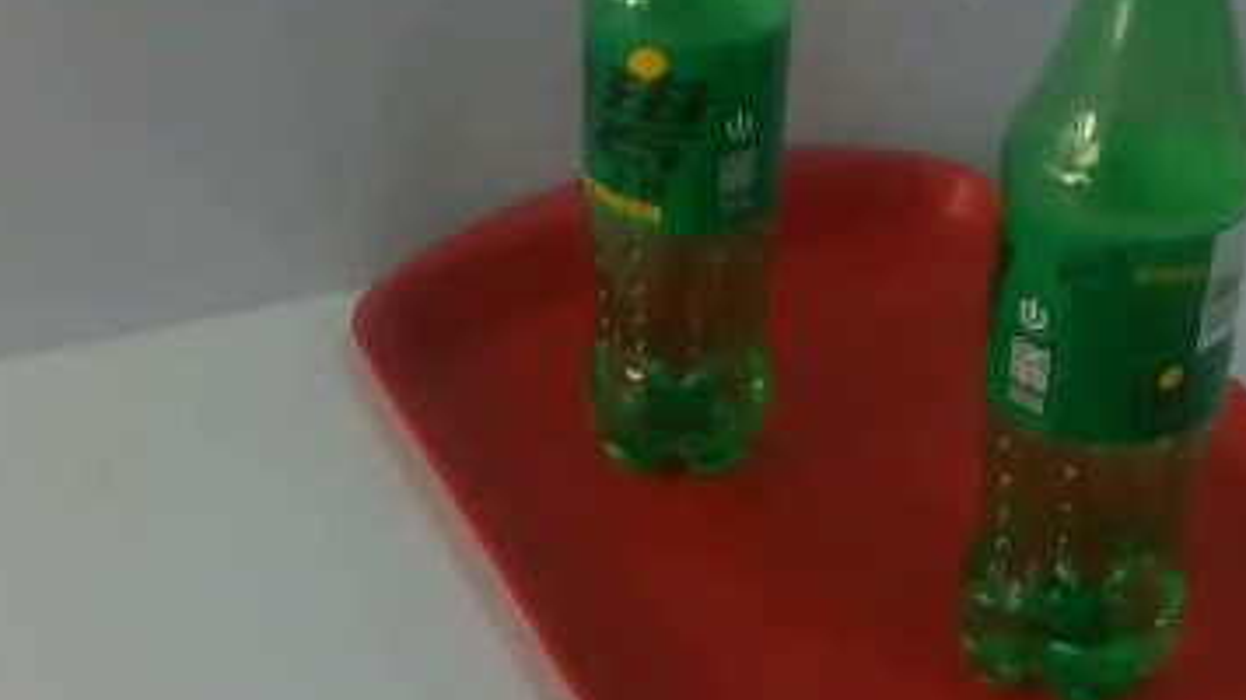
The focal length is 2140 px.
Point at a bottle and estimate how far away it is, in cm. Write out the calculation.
Location: (1132, 145)
Opposite edges: (1002, 238), (1240, 279)
Span in the image = sqrt((1240 - 1002)**2 + (279 - 238)**2) = 242 px
Real span ~ 5.6 cm
Distance = focal length * real span / span in the image = 2140 * 5.6 / 242 = 49.5 cm
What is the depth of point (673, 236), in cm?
62.5
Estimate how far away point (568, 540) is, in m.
0.663
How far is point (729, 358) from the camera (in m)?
0.665
